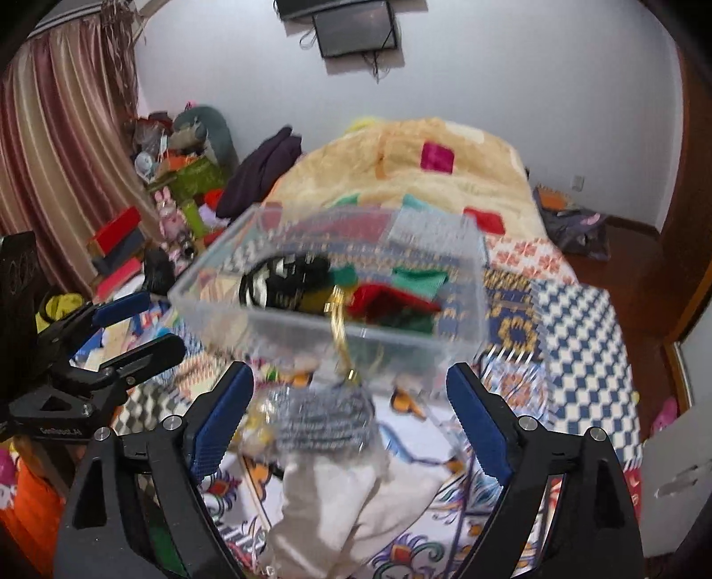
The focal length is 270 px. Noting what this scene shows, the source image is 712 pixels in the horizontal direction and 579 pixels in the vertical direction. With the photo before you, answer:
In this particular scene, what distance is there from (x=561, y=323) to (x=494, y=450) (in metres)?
0.243

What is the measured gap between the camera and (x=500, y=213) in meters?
0.507

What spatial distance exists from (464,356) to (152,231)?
1.998 meters

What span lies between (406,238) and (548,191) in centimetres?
134.7

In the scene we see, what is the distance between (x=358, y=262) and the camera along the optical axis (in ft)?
1.086

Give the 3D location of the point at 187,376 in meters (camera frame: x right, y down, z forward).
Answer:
(-0.166, 0.083, 0.241)

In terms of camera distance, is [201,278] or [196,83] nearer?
[201,278]

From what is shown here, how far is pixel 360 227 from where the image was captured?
32.0cm

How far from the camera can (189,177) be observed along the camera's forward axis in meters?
1.352

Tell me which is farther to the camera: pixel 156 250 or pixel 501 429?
pixel 156 250

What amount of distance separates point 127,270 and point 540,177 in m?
2.086

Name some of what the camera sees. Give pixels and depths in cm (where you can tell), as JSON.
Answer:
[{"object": "patchwork quilt", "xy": [574, 321], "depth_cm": 22.3}, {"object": "gold cord", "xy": [339, 330]}, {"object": "beige cloth", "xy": [347, 503], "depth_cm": 12.5}, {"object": "grey striped cloth", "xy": [325, 423], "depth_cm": 15.6}]

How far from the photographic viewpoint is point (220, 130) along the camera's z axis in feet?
4.588

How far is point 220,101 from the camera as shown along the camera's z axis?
1337 millimetres

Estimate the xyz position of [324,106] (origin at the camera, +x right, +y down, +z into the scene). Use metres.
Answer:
(-0.135, -1.070, 1.293)

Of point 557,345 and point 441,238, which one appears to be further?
point 441,238

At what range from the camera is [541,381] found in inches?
7.46

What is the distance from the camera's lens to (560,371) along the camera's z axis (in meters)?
0.191
